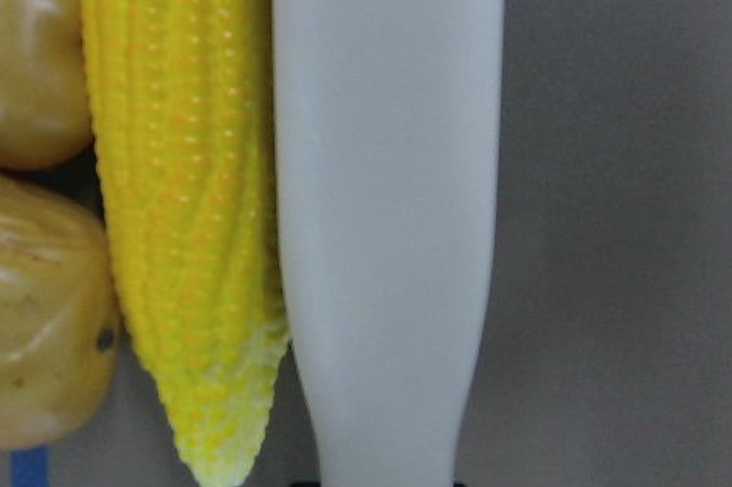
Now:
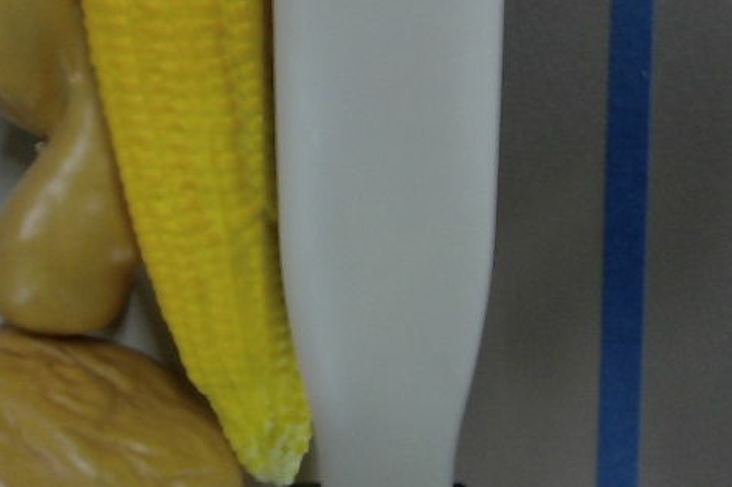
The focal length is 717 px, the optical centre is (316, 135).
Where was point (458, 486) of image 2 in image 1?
on the gripper
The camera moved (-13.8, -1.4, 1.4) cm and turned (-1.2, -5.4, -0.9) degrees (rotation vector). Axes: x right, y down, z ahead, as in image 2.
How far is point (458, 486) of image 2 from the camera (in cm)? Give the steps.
In image 1: it moves with the camera, so can't triangulate
Depth ≈ 13.1 cm
